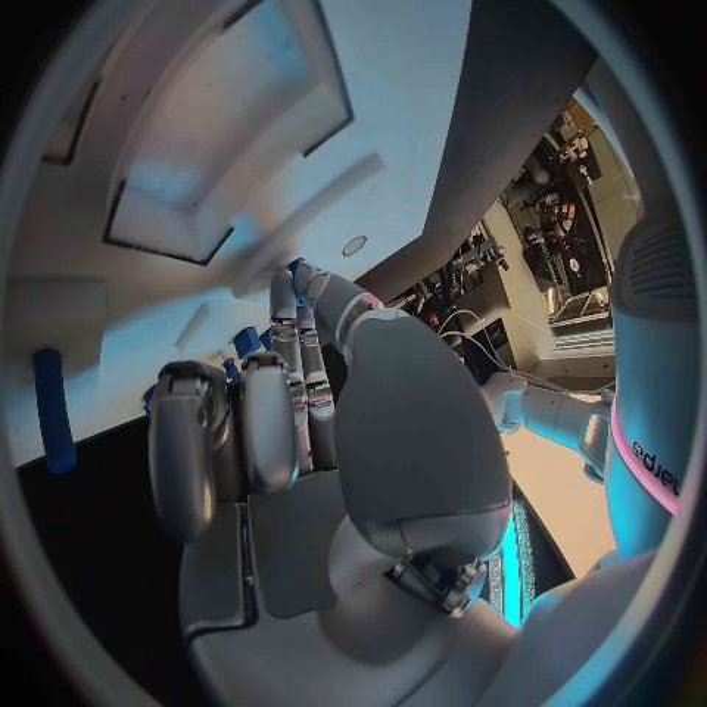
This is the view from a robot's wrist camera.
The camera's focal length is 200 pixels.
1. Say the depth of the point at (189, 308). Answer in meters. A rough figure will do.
0.10 m
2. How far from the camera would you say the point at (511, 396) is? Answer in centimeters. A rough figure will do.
36 cm
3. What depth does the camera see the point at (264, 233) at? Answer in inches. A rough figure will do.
4 in
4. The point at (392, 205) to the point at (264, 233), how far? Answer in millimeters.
98 mm
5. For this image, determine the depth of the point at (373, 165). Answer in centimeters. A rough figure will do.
9 cm
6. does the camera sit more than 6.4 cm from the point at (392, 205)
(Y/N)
Y
